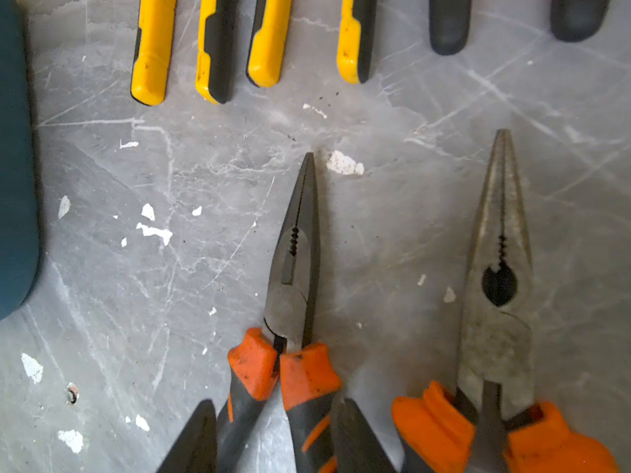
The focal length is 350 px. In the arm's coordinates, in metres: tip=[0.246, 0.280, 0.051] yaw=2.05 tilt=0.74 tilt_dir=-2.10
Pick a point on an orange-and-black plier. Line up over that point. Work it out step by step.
Orange-and-black plier: pixel (284, 357)
Where the gripper would land: (303, 392)
Offset right in the image ≈ -0.008 m
Offset up in the image ≈ 0.010 m
Image right, in the arm's axes = (cos(yaw), sin(yaw)) = (cos(2.05), sin(2.05)) = (-0.461, 0.887)
Image up, in the arm's axes = (-sin(yaw), cos(yaw)) = (-0.887, -0.461)
Move = offset right · image right + offset up · image up = -0.008 · (-0.461, 0.887) + 0.010 · (-0.887, -0.461) = (-0.005, -0.012) m
New position = tip + move = (0.246, 0.280) + (-0.005, -0.012) = (0.241, 0.268) m
Length of the move = √((-0.005)² + (-0.012)²) = 0.013 m
Lined up already (within 0.02 m)? 0.013 < 0.02, so yes
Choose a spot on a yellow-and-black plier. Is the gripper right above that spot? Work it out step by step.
Yellow-and-black plier: pixel (156, 63)
Where the gripper would land: (303, 392)
Offset right in the image ≈ -0.078 m
Offset up in the image ≈ 0.133 m
Image right, in the arm's axes = (cos(yaw), sin(yaw)) = (cos(2.05), sin(2.05)) = (-0.461, 0.887)
Image up, in the arm's axes = (-sin(yaw), cos(yaw)) = (-0.887, -0.461)
Move = offset right · image right + offset up · image up = -0.078 · (-0.461, 0.887) + 0.133 · (-0.887, -0.461) = (-0.082, -0.130) m
New position = tip + move = (0.246, 0.280) + (-0.082, -0.130) = (0.164, 0.150) m
Length of the move = √((-0.082)² + (-0.130)²) = 0.154 m
Lined up (within 0.02 m)? 0.154 ≥ 0.02, so no
